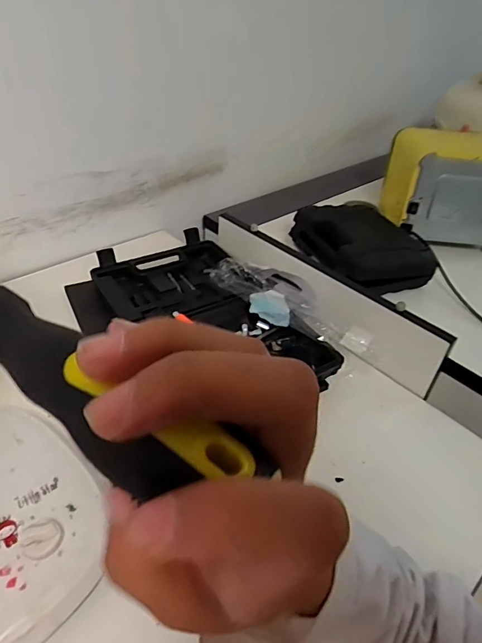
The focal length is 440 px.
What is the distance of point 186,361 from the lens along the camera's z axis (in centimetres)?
9.8

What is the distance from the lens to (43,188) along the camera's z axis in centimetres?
67.2

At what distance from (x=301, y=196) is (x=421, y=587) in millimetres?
1060

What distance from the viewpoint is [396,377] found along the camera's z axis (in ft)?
1.893

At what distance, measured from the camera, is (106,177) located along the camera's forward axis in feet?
2.367

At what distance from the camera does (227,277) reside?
0.624 metres

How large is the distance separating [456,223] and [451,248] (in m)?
0.046

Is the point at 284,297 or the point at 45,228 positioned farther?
the point at 45,228

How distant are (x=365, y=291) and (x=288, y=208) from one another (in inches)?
29.69

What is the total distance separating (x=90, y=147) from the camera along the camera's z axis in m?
0.677

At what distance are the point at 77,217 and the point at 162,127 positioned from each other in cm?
20.8

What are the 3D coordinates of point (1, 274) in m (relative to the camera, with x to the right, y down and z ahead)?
(-0.368, -0.072, 0.683)

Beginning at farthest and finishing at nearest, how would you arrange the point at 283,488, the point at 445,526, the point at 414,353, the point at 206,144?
1. the point at 206,144
2. the point at 414,353
3. the point at 445,526
4. the point at 283,488

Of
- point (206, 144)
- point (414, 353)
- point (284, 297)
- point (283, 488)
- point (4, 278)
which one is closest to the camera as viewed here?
point (283, 488)

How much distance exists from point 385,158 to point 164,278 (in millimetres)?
598

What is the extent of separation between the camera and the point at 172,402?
9.5 cm

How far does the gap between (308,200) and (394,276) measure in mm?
572

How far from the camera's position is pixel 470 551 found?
1.537 feet

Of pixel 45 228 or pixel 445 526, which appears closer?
pixel 445 526

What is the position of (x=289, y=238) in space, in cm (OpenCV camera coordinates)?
(8.9, -15.3, 81.7)

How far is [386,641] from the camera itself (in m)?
0.256

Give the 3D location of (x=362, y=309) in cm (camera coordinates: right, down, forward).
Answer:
(15.7, -1.5, 57.4)

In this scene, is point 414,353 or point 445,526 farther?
point 414,353
